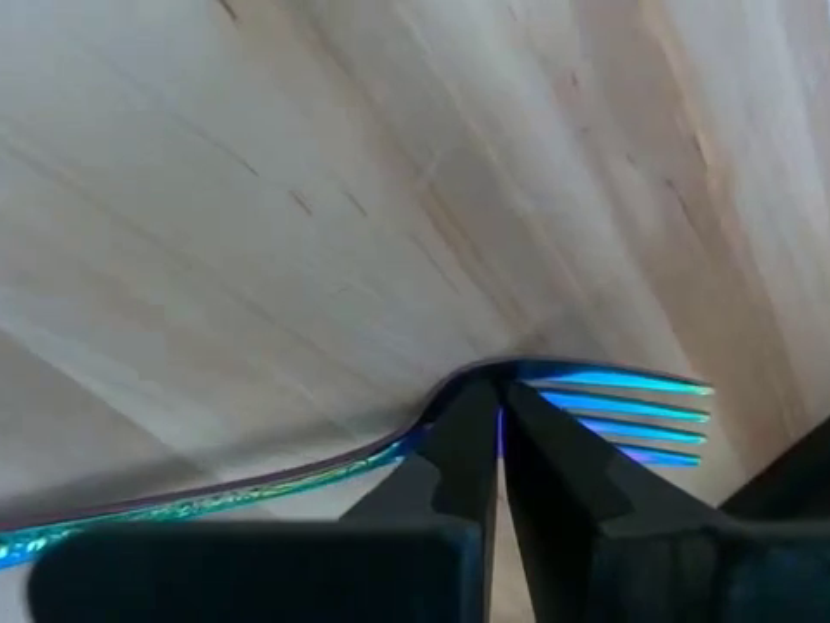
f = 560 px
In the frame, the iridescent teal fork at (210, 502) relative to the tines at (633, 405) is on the left.
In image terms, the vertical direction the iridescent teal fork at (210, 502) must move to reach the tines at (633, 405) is up.
